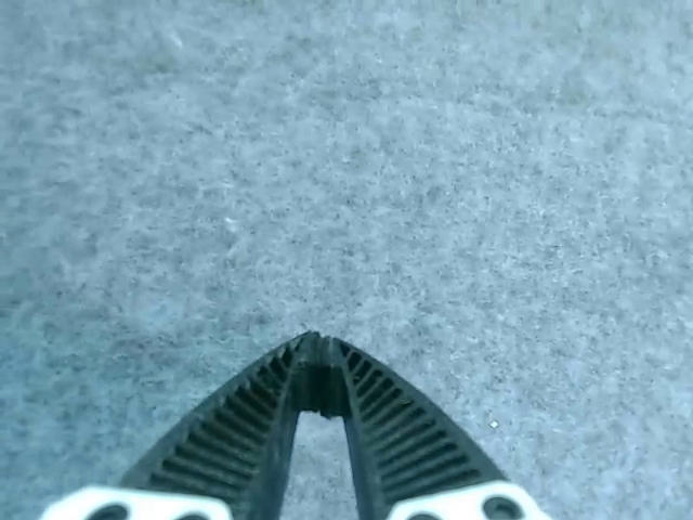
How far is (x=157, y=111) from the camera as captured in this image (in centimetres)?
15.9

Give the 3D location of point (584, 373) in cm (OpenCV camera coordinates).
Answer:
(7.8, 3.8, 16.8)

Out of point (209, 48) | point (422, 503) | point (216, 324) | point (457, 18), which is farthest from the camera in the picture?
point (457, 18)

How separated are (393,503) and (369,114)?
13.4 cm

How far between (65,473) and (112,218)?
72 mm

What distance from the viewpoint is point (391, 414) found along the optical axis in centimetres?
9.6

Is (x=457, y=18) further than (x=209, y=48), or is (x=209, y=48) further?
(x=457, y=18)

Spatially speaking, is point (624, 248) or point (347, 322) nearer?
point (347, 322)

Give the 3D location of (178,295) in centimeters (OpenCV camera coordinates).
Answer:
(-5.4, 1.0, 14.7)

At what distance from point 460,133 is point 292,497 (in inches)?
5.30

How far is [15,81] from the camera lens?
15.3cm

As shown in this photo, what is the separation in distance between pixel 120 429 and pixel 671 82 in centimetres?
24.6

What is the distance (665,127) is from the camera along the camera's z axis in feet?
0.664

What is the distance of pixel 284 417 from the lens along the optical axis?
0.098 m

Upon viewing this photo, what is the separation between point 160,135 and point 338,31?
0.249 feet

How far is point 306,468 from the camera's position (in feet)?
0.469

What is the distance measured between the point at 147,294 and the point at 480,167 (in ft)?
0.397

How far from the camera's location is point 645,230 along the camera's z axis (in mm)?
188

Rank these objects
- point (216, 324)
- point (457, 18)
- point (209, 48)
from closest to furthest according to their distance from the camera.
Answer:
point (216, 324), point (209, 48), point (457, 18)

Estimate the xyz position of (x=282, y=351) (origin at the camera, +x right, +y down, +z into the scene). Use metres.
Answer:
(-0.018, 0.021, 0.115)

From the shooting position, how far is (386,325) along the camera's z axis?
158mm

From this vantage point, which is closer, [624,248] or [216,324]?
[216,324]

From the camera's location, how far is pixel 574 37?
205 mm
